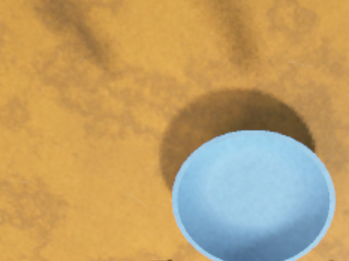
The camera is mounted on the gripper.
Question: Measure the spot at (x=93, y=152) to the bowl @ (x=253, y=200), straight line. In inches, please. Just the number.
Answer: 4.0

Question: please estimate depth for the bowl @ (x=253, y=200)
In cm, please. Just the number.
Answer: 22.6

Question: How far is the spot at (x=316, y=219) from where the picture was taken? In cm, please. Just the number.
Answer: 21.0

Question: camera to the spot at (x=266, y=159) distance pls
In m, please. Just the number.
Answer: 0.215

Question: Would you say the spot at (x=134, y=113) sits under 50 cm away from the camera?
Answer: yes

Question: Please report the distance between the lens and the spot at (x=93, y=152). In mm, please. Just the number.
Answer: 240

